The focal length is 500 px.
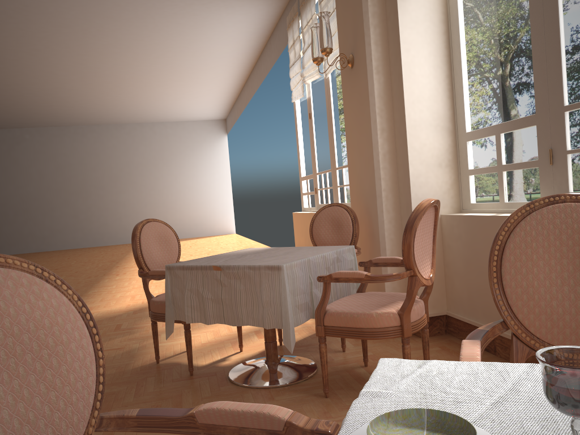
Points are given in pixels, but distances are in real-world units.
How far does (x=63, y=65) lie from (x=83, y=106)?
3.98 m

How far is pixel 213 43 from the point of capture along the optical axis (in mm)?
9327

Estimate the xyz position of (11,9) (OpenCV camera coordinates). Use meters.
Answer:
(-3.95, -3.04, 7.13)

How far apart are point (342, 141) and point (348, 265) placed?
9.54 feet

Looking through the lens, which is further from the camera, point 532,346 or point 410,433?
point 532,346

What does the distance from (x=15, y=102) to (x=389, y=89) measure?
12.1 metres

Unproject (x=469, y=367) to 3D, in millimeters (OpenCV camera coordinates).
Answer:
(289, 232, 808)

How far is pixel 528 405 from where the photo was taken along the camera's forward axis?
65 cm

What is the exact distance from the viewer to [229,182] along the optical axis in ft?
57.6

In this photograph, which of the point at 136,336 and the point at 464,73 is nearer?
the point at 464,73

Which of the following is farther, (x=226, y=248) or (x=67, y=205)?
(x=67, y=205)

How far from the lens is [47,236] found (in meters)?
16.3

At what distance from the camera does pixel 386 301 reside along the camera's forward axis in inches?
98.5

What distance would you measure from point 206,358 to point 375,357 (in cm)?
108

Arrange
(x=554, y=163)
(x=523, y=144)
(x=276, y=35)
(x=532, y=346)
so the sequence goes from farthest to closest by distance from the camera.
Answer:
(x=276, y=35), (x=523, y=144), (x=554, y=163), (x=532, y=346)

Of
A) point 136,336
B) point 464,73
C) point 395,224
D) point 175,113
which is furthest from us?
point 175,113

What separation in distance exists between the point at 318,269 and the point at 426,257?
54 cm

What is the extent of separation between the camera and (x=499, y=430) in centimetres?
59

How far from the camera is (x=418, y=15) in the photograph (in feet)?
10.7

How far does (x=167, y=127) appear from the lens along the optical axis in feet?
55.9

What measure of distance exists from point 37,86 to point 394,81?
10.4 metres

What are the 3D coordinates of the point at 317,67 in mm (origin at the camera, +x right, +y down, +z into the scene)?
(326, -1854, 5951)

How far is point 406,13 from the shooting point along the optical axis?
3230 mm
